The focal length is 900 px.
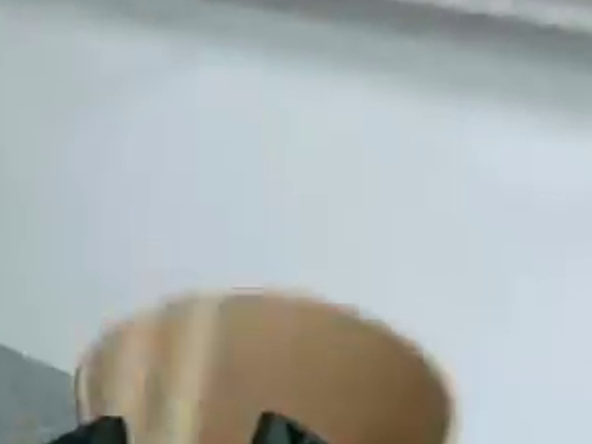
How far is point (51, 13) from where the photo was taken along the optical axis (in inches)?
17.66

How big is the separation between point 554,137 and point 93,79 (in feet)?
0.719

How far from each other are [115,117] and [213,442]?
0.276m

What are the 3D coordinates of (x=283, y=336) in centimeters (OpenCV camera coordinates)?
(-0.3, 2.5, 20.1)

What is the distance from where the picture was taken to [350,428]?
0.652ft

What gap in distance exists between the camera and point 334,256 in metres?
0.424

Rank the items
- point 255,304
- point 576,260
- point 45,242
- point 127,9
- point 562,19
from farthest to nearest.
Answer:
1. point 45,242
2. point 127,9
3. point 576,260
4. point 562,19
5. point 255,304

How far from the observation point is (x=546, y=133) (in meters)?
0.377

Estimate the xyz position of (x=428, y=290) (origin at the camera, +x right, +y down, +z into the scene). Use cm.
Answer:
(5.8, 3.1, 41.1)

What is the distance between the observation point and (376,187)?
40.8 centimetres

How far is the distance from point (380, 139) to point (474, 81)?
0.046m

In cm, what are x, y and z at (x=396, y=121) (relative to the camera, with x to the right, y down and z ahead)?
(4.2, -4.3, 39.8)

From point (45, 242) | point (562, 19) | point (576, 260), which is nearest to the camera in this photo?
point (562, 19)

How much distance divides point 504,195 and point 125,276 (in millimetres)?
198

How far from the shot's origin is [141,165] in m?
0.451

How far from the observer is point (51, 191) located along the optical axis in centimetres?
47.7

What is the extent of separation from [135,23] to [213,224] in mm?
103

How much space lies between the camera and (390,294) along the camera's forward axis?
0.418 metres

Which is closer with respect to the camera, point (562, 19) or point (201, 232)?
point (562, 19)

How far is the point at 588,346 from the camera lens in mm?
392

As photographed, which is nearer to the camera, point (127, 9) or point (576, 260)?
point (576, 260)

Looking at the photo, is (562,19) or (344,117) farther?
(344,117)

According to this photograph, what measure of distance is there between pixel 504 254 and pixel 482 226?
1.5 centimetres
